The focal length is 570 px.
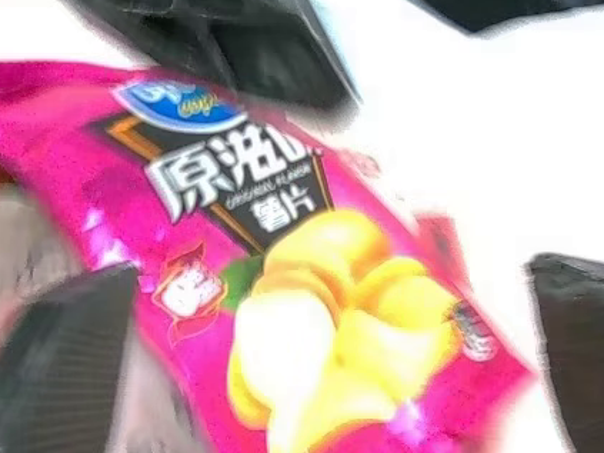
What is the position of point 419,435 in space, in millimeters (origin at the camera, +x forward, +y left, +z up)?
(138, -28, -50)

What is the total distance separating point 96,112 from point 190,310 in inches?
2.81

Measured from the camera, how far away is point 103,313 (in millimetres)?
85

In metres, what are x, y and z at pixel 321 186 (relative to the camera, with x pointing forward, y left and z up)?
(0.173, -0.006, 0.012)

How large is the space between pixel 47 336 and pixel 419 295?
10.9 cm

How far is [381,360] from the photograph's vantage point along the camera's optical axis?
0.477 feet

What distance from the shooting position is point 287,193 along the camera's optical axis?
16.7 centimetres

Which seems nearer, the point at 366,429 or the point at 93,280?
the point at 93,280

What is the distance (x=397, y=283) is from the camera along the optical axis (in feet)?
0.521

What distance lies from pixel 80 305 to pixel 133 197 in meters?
0.078

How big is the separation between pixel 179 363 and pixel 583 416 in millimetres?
88

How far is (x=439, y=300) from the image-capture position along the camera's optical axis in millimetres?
158

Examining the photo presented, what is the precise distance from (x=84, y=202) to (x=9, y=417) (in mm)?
98

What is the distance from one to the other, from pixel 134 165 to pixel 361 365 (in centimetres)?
8.2

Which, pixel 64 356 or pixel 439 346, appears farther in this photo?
pixel 439 346

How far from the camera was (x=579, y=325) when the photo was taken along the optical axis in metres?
0.085

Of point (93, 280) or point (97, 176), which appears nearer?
point (93, 280)

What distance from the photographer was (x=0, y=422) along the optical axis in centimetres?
5.9

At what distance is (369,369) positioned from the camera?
144 mm

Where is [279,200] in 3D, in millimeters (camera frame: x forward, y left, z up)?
(164, 7, 8)

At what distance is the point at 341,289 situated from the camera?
6.13 inches
